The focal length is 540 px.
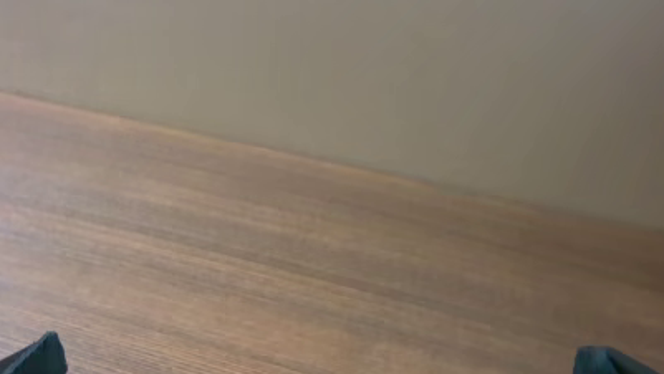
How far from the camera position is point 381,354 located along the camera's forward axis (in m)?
0.368

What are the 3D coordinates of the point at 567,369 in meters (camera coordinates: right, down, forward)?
(0.166, 0.129, 0.382)

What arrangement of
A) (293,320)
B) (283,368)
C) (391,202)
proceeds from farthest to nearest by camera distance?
(391,202)
(293,320)
(283,368)

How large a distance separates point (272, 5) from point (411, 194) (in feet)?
0.854

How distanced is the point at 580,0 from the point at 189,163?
437 millimetres

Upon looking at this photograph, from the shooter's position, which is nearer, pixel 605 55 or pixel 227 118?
pixel 605 55

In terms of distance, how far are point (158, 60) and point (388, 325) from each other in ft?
1.423

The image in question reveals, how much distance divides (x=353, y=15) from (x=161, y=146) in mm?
263

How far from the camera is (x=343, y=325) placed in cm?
39.1

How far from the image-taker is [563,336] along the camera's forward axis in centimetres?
41.4

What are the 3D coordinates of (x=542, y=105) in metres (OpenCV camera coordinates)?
(0.227, -0.088, 0.578)

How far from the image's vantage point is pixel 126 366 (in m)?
0.327

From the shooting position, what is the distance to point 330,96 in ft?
2.035

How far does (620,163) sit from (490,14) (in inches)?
8.58

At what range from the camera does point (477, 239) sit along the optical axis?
528mm

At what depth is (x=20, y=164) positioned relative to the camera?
0.529 metres

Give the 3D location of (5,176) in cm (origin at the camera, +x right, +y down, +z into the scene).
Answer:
(-31.1, -1.0, 50.5)

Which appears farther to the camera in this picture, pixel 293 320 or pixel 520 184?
pixel 520 184

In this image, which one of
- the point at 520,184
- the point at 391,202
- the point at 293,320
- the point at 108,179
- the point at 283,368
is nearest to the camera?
the point at 283,368

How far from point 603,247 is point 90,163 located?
0.537 meters

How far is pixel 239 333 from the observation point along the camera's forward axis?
36.6 cm

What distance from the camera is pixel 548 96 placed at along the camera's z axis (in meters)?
0.573
